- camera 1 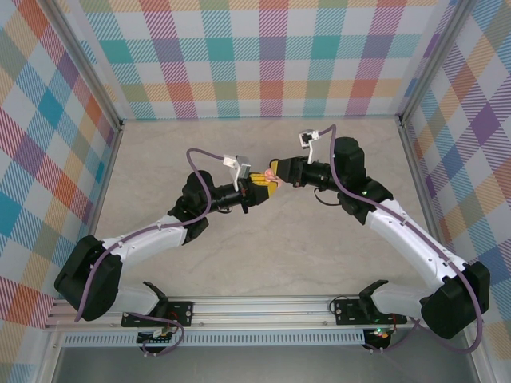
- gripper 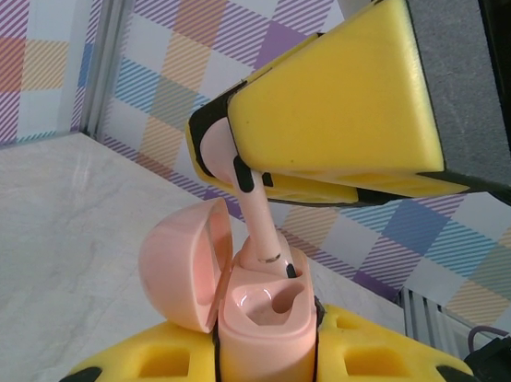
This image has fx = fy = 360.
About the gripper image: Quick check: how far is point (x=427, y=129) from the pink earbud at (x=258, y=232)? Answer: 39 millimeters
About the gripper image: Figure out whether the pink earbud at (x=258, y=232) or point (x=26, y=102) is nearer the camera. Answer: The pink earbud at (x=258, y=232)
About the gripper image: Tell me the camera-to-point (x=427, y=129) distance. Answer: 65 millimeters
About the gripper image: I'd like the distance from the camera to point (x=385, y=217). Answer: 672 millimeters
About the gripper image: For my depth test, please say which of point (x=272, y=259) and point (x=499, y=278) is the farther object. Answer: Point (x=499, y=278)
